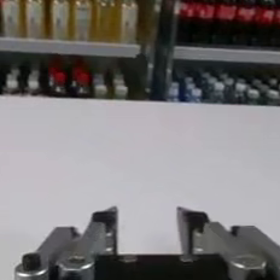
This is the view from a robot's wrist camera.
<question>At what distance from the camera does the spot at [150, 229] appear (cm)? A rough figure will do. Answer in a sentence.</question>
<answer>Seen from the camera, the spot at [150, 229] lies at a depth of 34 centimetres.</answer>
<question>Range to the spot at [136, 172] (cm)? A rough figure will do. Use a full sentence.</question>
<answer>The distance from the camera to the spot at [136, 172] comes out to 42 centimetres.</answer>
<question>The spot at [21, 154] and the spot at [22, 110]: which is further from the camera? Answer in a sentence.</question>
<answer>Given the spot at [21, 154] and the spot at [22, 110], the farther one from the lens is the spot at [22, 110].</answer>
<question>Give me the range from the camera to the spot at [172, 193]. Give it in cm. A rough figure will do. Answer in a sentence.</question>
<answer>The camera is separated from the spot at [172, 193] by 39 centimetres.</answer>
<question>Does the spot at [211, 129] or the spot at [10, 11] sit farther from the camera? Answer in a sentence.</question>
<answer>Measured from the camera, the farther of the spot at [211, 129] and the spot at [10, 11] is the spot at [10, 11].</answer>
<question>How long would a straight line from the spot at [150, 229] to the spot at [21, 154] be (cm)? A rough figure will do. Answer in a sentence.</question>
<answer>In the real scene, the spot at [150, 229] and the spot at [21, 154] are separated by 17 centimetres, point to point.</answer>
